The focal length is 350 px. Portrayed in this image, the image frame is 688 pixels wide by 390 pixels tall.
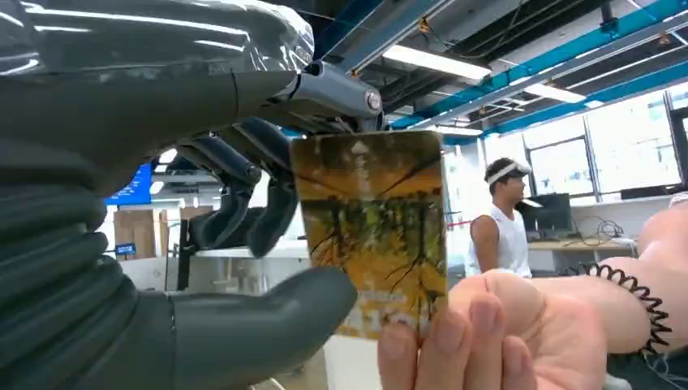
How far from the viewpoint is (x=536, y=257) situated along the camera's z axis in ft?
7.411

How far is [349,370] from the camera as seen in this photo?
41.4 centimetres

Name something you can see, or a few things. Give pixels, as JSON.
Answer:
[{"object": "card", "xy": [374, 228]}]

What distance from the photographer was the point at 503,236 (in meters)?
1.827
